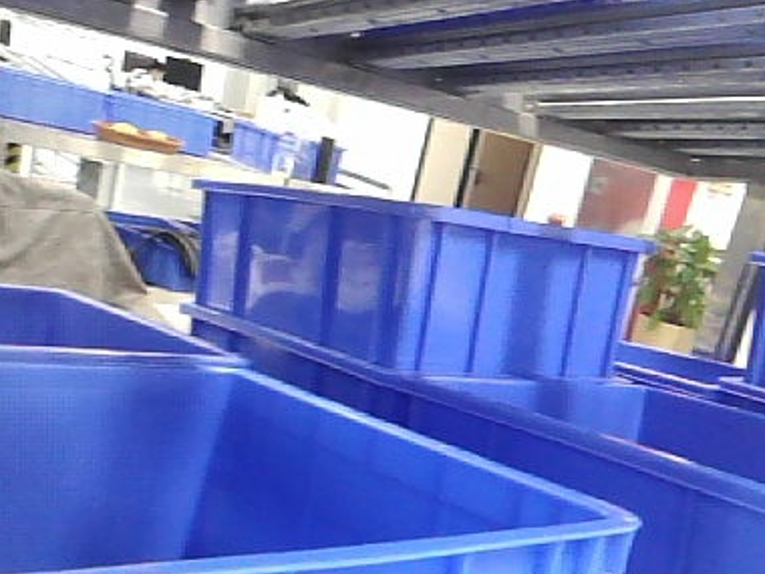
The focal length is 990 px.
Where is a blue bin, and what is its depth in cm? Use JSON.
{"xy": [395, 284], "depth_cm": 92.2}
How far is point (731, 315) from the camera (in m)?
1.568
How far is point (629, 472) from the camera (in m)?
0.665
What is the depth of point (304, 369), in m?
1.006
